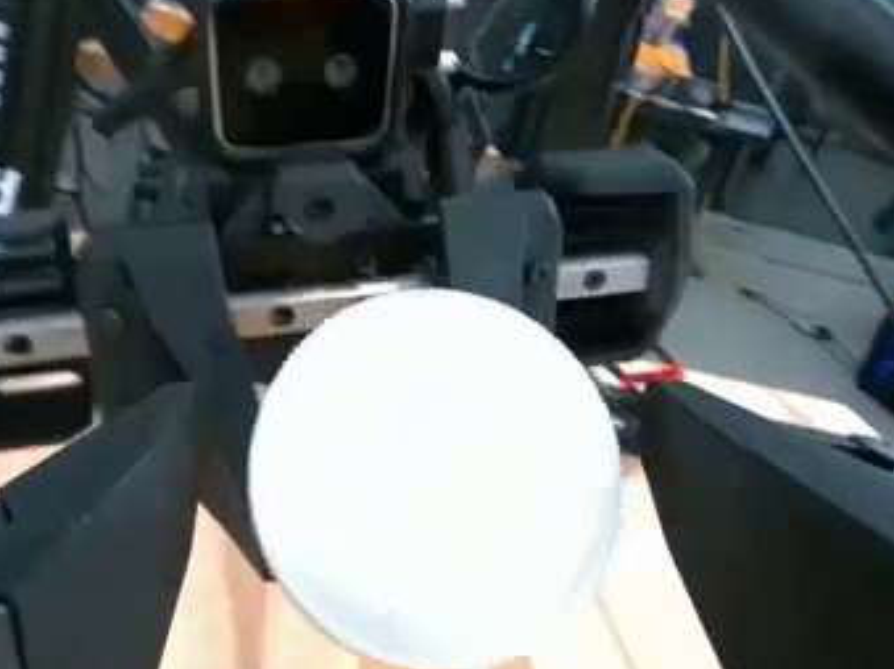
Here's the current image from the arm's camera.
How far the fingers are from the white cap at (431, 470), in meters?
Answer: 0.012m
